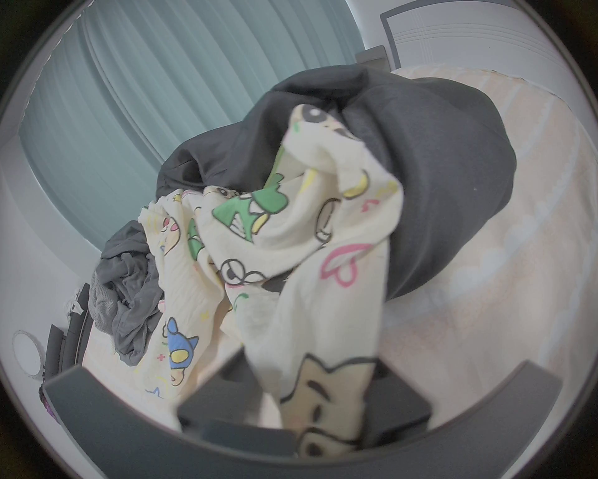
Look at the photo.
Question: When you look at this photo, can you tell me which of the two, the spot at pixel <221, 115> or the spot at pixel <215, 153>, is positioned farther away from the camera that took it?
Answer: spot at pixel <221, 115>

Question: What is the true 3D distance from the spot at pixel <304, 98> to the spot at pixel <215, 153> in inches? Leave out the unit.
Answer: 4.2

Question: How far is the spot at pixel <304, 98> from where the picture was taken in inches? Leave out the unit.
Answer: 3.1

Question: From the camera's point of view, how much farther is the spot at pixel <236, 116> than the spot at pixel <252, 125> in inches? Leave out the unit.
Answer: 30.7

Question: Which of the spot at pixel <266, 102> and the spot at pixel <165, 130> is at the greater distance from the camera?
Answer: spot at pixel <165, 130>

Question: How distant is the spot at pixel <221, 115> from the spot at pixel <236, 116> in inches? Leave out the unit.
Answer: 4.0

